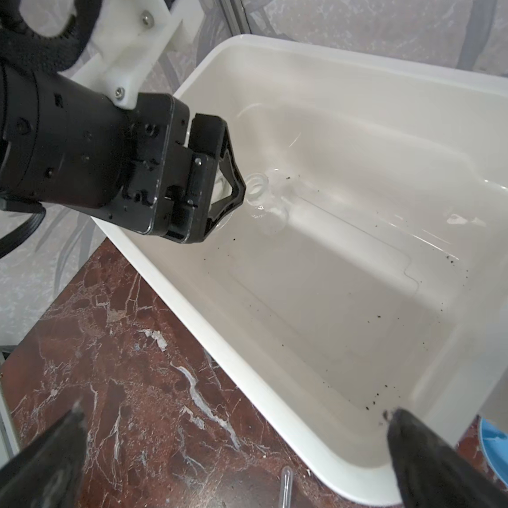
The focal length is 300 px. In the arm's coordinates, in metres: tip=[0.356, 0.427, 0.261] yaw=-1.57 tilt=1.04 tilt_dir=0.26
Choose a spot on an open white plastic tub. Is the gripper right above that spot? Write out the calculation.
Open white plastic tub: at (349, 98)
Where the gripper would land: (288, 425)
Error right in the picture ≈ 0.074 m
Error up in the picture ≈ 0.237 m
Picture right, in the arm's axes = (cos(yaw), sin(yaw)) = (cos(-1.57), sin(-1.57)) = (0.001, -1.000)
Picture up, in the arm's axes = (-sin(yaw), cos(yaw)) = (1.000, 0.001)
Move = error right · picture right + error up · picture up = 0.074 · (0.001, -1.000) + 0.237 · (1.000, 0.001) = (0.237, -0.074) m
Goal = tip + move = (0.356, 0.427) + (0.237, -0.074) = (0.593, 0.353) m
Distance to move = √(0.237² + (-0.074)²) = 0.248 m
Lined up (within 0.02 m)? 0.248 ≥ 0.02, so no
